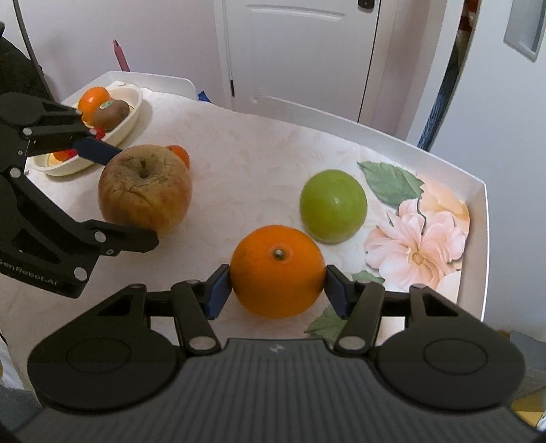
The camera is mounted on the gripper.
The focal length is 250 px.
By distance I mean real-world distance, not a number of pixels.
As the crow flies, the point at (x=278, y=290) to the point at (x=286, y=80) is 1265 mm.
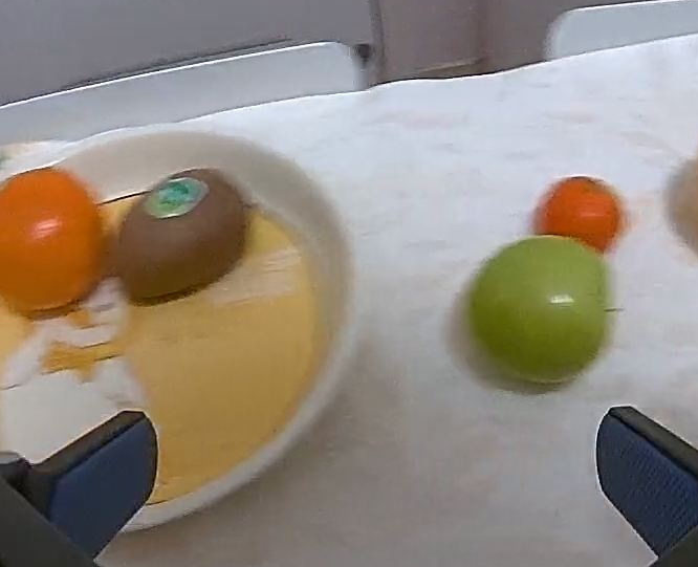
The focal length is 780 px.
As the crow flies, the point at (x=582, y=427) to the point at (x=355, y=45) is 1216 mm.
